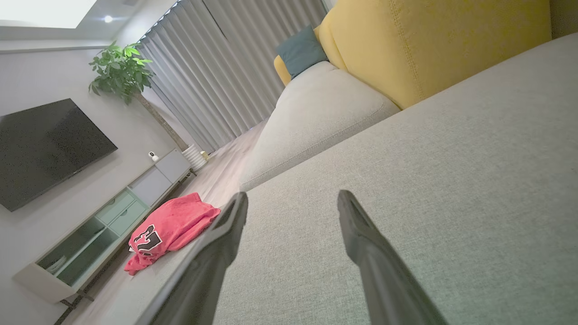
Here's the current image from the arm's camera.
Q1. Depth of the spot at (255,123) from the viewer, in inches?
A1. 157.0 inches

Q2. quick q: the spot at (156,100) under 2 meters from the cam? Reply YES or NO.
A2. NO

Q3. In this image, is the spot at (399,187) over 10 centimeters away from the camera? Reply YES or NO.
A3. YES

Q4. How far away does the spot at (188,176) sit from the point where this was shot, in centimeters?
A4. 351.9 centimeters

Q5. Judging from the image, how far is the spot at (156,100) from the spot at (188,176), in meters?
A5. 1.412 meters

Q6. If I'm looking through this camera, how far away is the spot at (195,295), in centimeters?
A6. 6.2 centimeters

